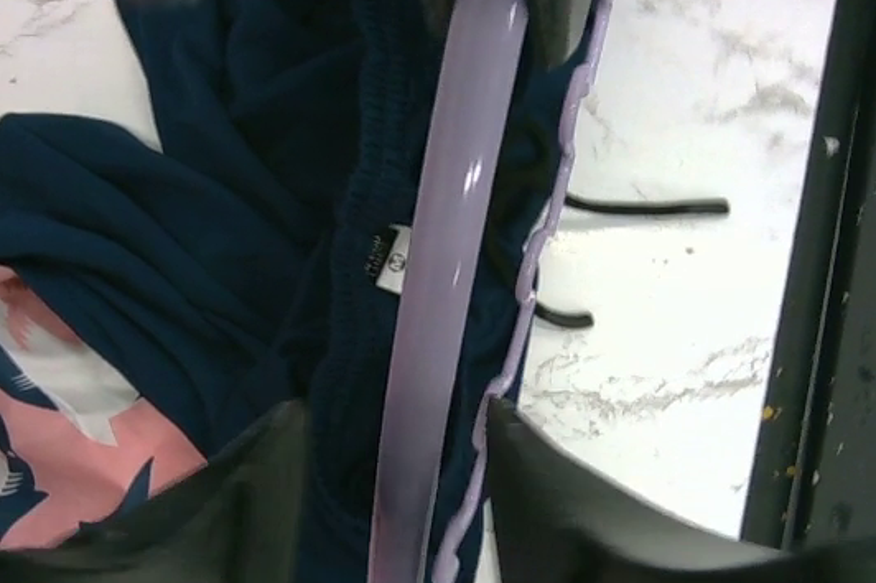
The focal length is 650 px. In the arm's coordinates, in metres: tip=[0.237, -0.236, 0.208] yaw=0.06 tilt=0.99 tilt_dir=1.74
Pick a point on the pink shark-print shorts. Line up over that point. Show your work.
Pink shark-print shorts: at (9, 438)
Going straight down, the gripper lands at: (394, 414)
Gap right in the picture ≈ -0.214 m
Gap up in the picture ≈ -0.015 m
Picture right, in the arm's axes = (cos(yaw), sin(yaw)) = (cos(0.06), sin(0.06)) = (0.998, 0.060)
Picture up, in the arm's axes = (-sin(yaw), cos(yaw)) = (-0.060, 0.998)
Move = gap right × picture right + gap up × picture up = -0.214 × (0.998, 0.060) + (-0.015) × (-0.060, 0.998) = (-0.213, -0.028) m
Goal = tip + move = (0.237, -0.236) + (-0.213, -0.028) = (0.024, -0.264) m
Distance to move = √((-0.213)² + (-0.028)²) = 0.215 m
Lined up already (within 0.02 m)? 0.215 ≥ 0.02, so no
